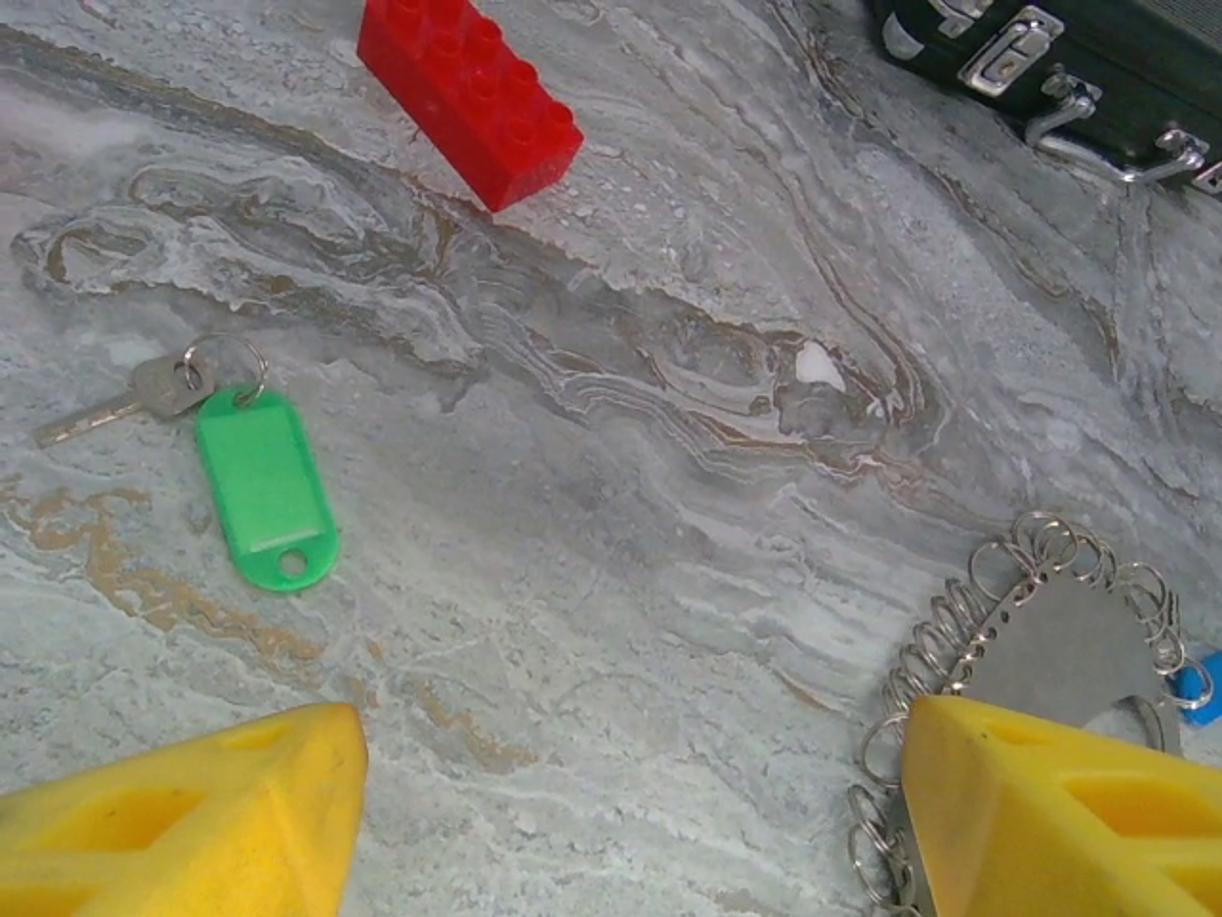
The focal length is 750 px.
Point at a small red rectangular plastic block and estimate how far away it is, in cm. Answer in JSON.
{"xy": [443, 58], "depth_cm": 20.7}
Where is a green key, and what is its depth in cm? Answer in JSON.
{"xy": [277, 524], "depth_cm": 16.4}
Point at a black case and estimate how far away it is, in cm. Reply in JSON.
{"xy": [1121, 90], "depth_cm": 36.9}
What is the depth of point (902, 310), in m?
0.296
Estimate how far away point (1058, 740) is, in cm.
7.7
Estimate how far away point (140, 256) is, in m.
0.174
